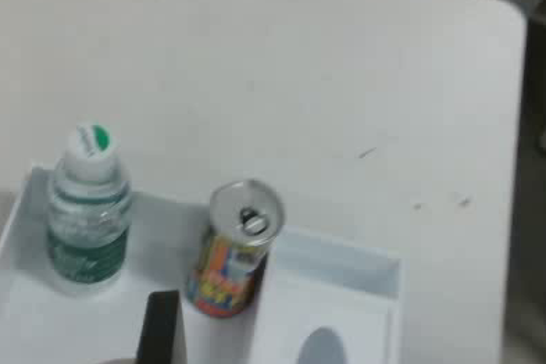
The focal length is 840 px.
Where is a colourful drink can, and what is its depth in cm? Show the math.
Pixel: (232, 252)
Edge pixels: (205, 240), (266, 257)
Size in pixels = √((266 − 205)² + (257 − 240)²) = 63 px
Physical size ≈ 4.6 cm
Depth = focal length × physical size ÷ size in pixels = 840 × 4.6 ÷ 63 = 61.3 cm
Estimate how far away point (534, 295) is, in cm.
174.7
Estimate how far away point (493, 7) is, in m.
0.938
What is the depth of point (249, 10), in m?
0.867
